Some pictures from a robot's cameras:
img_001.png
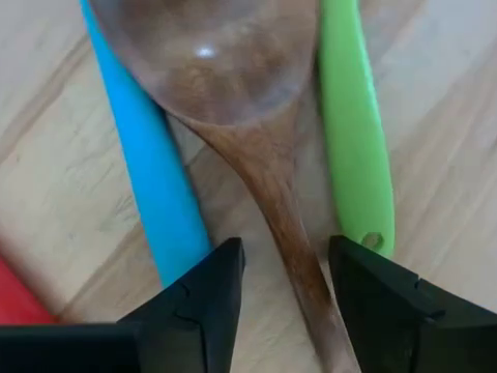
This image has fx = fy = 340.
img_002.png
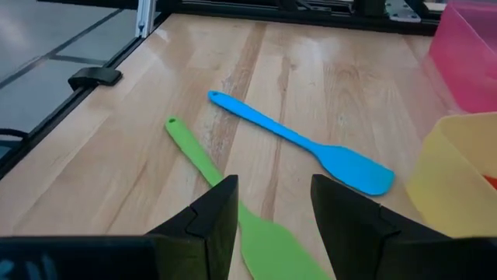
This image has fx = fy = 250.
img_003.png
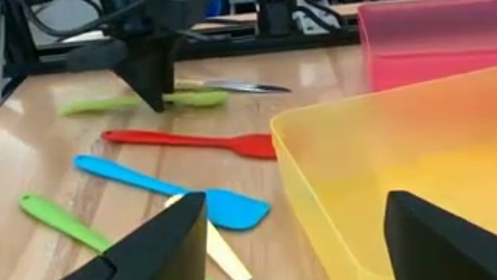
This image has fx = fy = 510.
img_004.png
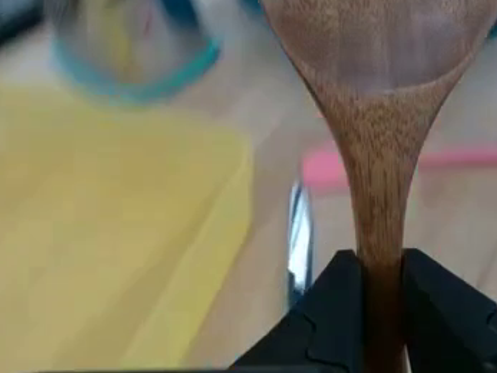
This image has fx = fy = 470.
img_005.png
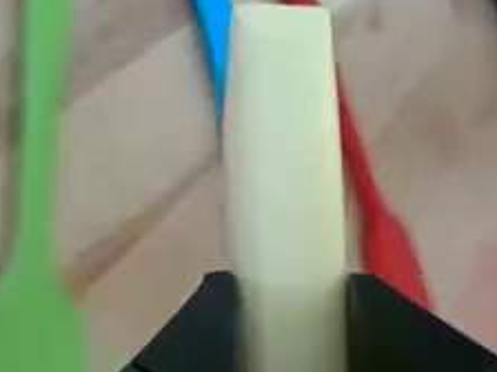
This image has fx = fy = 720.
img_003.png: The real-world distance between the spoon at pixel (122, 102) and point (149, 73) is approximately 82 mm.
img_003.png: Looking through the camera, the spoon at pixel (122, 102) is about 597 mm away.
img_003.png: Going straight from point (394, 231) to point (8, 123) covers 575 mm.
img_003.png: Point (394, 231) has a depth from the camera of 101 mm.
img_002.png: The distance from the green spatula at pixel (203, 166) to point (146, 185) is 50 mm.
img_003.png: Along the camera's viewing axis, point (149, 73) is 534 mm out.
